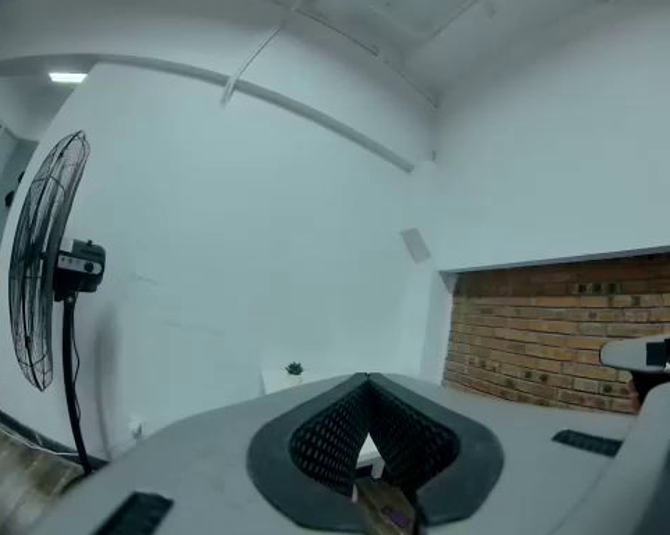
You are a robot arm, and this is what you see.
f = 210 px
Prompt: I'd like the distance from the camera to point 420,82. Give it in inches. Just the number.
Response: 55.4

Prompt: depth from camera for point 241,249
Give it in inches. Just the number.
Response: 34.9

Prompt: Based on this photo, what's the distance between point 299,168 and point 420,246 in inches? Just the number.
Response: 32.0

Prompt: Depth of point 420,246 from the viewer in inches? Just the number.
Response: 46.9

